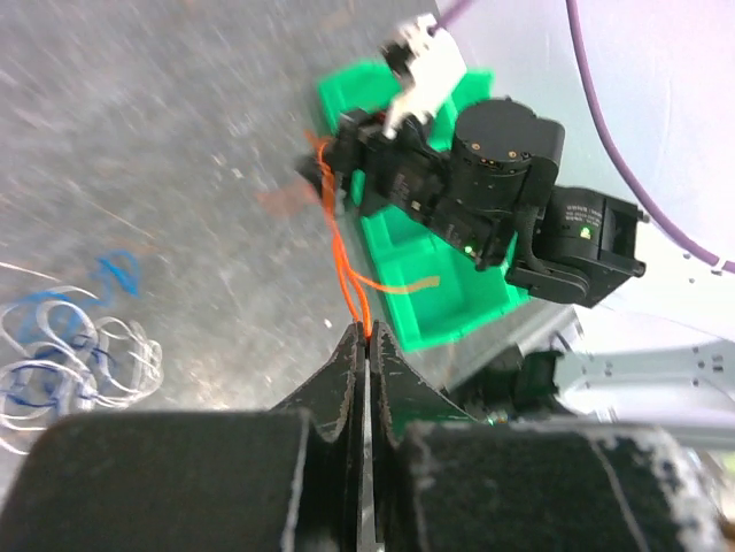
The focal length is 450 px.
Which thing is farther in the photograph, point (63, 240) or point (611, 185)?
point (611, 185)

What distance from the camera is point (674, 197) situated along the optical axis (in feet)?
2.264

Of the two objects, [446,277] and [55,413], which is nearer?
[55,413]

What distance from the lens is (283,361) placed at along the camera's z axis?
502mm

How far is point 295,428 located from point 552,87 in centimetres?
85.8

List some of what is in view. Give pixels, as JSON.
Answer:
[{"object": "stretched cable", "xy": [342, 266]}]

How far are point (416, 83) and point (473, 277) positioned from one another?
1.300 ft

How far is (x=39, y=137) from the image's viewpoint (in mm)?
407

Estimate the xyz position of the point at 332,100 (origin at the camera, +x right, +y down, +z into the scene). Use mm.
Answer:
(-54, -224, 572)

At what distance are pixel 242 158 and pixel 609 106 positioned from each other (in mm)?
576

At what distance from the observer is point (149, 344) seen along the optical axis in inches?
16.76

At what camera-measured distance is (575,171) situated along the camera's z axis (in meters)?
0.780

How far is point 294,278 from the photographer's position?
531mm

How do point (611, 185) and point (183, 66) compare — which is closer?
point (183, 66)

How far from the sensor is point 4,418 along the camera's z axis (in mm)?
354

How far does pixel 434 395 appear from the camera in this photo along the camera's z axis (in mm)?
89

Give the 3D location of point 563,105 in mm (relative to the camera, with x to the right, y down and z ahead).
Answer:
(320, -291, 759)

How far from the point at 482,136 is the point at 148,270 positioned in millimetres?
340
